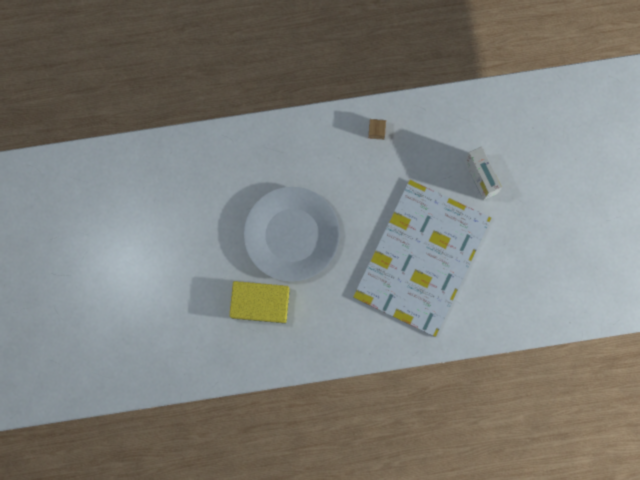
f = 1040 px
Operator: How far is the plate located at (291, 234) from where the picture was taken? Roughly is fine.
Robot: about 1.9 m
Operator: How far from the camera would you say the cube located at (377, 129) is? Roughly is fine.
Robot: about 1.9 m
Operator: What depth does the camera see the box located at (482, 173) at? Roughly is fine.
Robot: about 1.9 m
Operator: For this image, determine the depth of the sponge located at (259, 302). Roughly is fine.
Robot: about 1.9 m
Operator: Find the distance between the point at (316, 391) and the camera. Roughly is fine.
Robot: about 2.5 m
